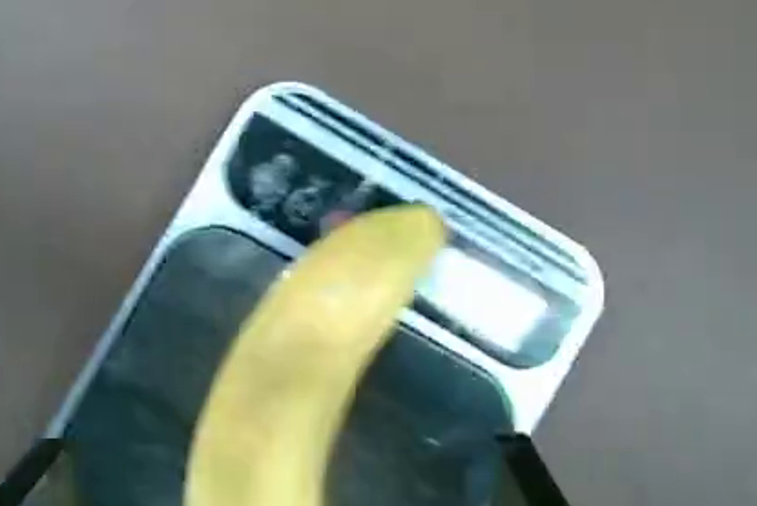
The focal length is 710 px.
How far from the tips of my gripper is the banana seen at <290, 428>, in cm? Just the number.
5.9
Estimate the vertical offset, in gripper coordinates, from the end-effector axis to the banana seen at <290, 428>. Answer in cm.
down 2.3
